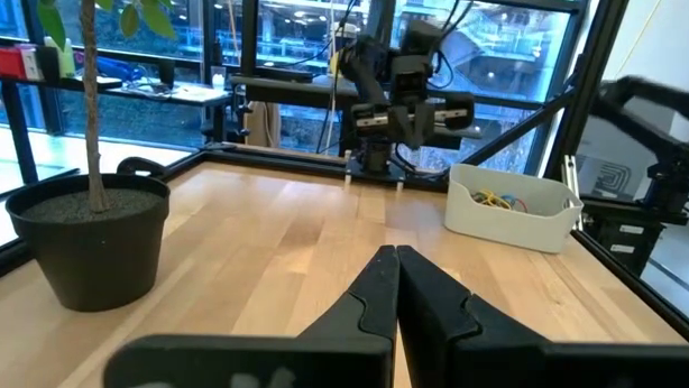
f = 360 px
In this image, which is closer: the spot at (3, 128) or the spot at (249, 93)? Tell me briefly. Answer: The spot at (249, 93) is in front.
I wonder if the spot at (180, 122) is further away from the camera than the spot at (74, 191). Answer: Yes.
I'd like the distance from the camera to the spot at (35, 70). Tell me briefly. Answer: 2.06 m, roughly.
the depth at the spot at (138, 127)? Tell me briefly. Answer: Roughly 3.46 m.
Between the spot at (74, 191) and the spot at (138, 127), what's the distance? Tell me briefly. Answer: My estimate is 3.58 m.
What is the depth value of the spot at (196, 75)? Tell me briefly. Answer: I'd estimate 2.95 m.
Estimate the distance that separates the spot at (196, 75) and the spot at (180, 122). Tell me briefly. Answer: approx 0.66 m
